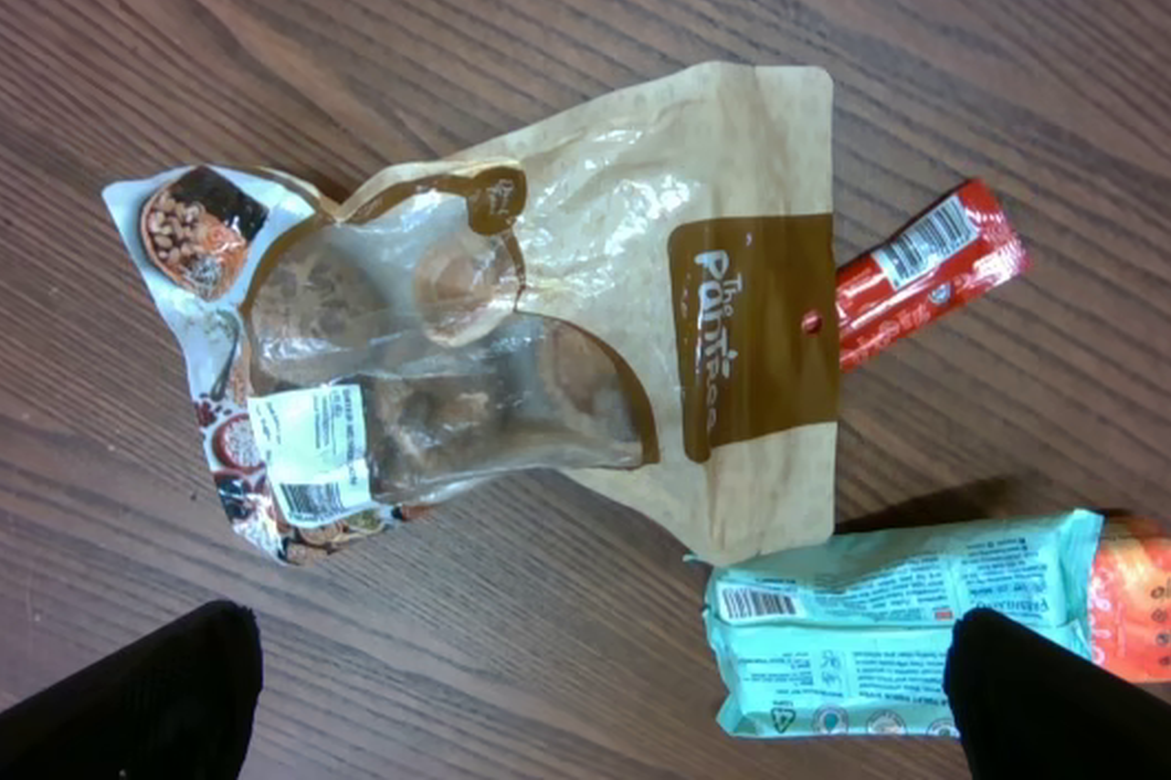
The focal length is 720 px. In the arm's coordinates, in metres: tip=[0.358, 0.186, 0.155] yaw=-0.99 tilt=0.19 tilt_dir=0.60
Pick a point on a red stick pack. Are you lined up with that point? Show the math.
Red stick pack: pixel (955, 253)
Spot straight below the gripper: (611, 393)
Gap right in the image ~ 0.111 m
Gap up in the image ~ 0.041 m
Image right, in the arm's axes = (cos(yaw), sin(yaw)) = (cos(-0.99), sin(-0.99)) = (0.549, -0.836)
Image up, in the arm's axes = (-sin(yaw), cos(yaw)) = (0.836, 0.549)
Move = gap right * image right + gap up * image up = 0.111 * (0.549, -0.836) + 0.041 * (0.836, 0.549) = (0.095, -0.070) m
Goal = tip + move = (0.358, 0.186) + (0.095, -0.070) = (0.453, 0.116) m
Distance to move = sqrt(0.095**2 + (-0.070)**2) = 0.118 m
Lined up (within 0.02 m)? 0.118 >= 0.02, so no
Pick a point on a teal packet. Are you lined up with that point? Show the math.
Teal packet: pixel (831, 615)
Spot straight below the gripper: (611, 393)
Gap right in the image ~ 0.074 m
Gap up in the image ~ -0.079 m
Image right, in the arm's axes = (cos(yaw), sin(yaw)) = (cos(-0.99), sin(-0.99)) = (0.549, -0.836)
Image up, in the arm's axes = (-sin(yaw), cos(yaw)) = (0.836, 0.549)
Move = gap right * image right + gap up * image up = 0.074 * (0.549, -0.836) + (-0.079) * (0.836, 0.549) = (-0.025, -0.105) m
Goal = tip + move = (0.358, 0.186) + (-0.025, -0.105) = (0.333, 0.081) m
Distance to move = sqrt((-0.025)**2 + (-0.105)**2) = 0.108 m
Lined up (within 0.02 m)? 0.108 >= 0.02, so no
